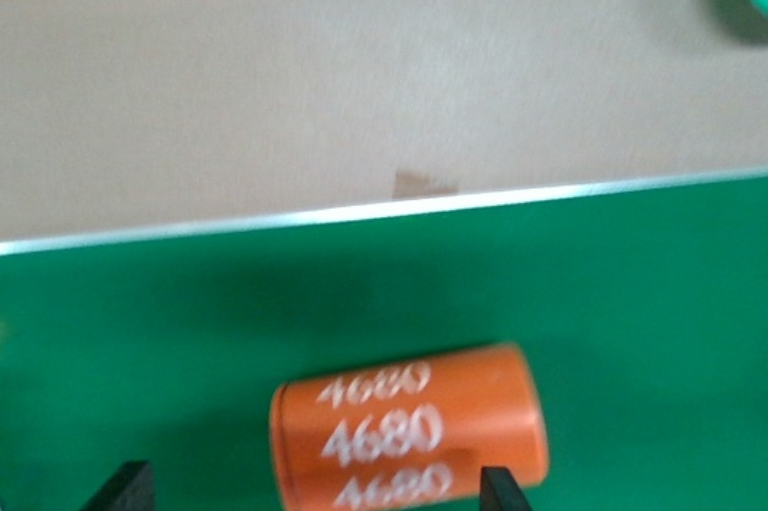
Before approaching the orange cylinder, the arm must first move 21 millimetres right and 10 millimetres up.
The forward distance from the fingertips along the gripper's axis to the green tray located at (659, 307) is 30 millimetres.
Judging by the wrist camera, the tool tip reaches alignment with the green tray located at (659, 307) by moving up.
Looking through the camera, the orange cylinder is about 171 millimetres away.
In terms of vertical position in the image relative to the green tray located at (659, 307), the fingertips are further down.
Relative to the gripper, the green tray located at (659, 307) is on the right.
